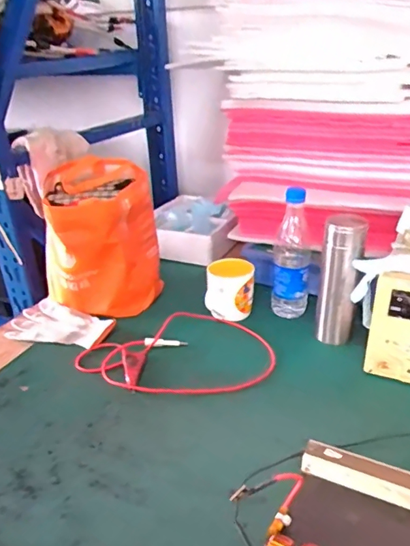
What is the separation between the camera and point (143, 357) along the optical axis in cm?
75.2

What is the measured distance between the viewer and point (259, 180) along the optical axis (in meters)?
1.04

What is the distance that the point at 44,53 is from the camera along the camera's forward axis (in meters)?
0.99

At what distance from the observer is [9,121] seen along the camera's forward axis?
2.851 ft

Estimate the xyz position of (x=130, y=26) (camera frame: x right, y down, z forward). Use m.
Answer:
(-0.183, -0.605, 1.245)

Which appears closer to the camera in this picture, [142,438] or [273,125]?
[142,438]

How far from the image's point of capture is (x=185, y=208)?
1173 millimetres

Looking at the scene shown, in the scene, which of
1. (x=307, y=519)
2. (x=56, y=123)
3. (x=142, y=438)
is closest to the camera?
(x=307, y=519)

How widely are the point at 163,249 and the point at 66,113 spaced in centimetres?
38.0

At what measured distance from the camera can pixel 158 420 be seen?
63.7cm

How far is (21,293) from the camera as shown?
3.220 feet

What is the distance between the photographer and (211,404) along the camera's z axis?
2.169 ft

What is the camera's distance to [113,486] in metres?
0.53

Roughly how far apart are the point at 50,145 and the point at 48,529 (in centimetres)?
68.9

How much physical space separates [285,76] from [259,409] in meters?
0.65

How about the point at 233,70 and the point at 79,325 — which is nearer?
the point at 79,325

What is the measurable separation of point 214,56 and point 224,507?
0.82 m

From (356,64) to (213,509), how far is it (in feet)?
2.56

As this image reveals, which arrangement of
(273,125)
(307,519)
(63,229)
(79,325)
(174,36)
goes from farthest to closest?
(174,36) → (273,125) → (79,325) → (63,229) → (307,519)

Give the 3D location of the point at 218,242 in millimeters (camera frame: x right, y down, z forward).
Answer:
(28, -64, 1045)

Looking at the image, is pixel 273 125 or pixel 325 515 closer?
pixel 325 515

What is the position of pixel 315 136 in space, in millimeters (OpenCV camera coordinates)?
(210, -257, 945)

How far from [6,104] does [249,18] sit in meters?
0.46
